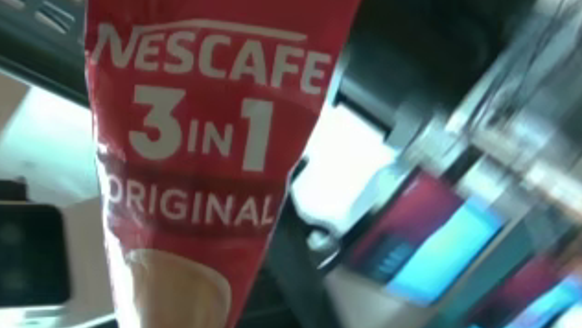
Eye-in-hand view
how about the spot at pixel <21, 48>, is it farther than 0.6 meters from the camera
No
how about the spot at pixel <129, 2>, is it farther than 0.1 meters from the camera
No
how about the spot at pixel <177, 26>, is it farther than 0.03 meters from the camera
Yes
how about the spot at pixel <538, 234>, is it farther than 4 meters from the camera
No
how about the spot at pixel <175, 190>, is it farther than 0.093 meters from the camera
No
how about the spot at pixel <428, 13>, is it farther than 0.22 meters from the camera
Yes
